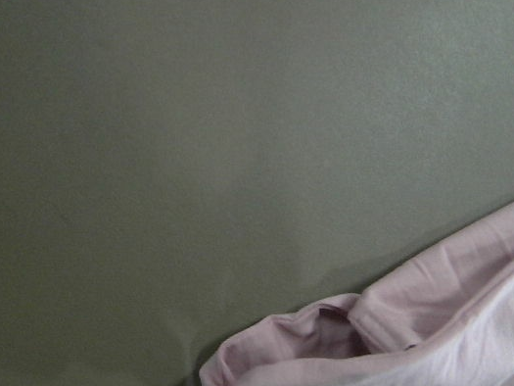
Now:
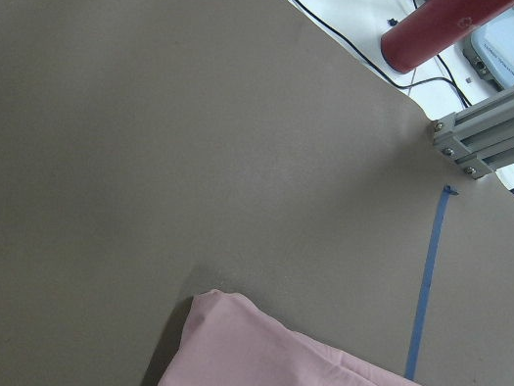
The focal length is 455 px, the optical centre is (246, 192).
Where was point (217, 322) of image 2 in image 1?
out of view
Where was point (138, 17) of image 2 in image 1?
out of view
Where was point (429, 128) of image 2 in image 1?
out of view
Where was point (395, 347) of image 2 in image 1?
out of view
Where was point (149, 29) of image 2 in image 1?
out of view
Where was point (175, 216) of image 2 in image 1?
out of view
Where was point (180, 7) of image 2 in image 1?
out of view
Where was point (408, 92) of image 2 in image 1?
out of view
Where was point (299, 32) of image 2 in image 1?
out of view
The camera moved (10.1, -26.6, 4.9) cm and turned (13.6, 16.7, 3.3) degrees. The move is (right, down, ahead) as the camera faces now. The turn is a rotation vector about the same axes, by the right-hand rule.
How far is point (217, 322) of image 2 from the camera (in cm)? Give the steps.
Match in image 1: out of view, so can't triangulate
Depth by eye: about 28.3 cm
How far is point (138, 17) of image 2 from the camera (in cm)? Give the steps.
Match in image 1: out of view, so can't triangulate
Depth by eye: about 32.3 cm
